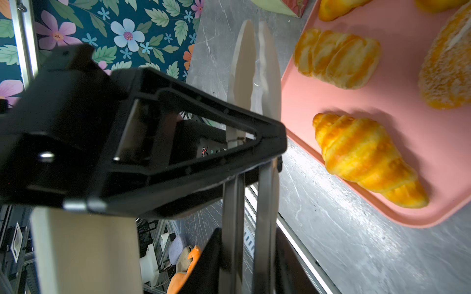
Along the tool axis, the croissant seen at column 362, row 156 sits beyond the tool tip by 4.0 inches.
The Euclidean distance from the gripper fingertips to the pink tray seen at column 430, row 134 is 9.1 inches.
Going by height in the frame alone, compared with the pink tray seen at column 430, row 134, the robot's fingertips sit lower.
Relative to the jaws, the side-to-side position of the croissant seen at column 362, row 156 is 5.3 inches to the right.
